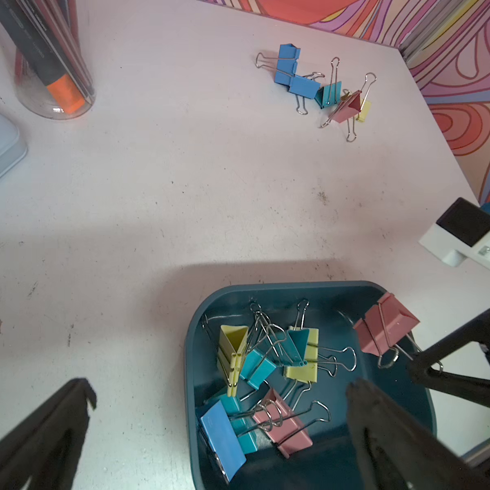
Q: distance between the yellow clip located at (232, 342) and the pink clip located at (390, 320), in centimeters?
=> Roughly 15.4 centimeters
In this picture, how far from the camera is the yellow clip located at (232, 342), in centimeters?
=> Roughly 24.3 centimeters
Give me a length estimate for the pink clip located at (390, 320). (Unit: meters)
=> Roughly 0.057 meters
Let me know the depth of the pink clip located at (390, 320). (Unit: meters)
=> Roughly 0.262 meters
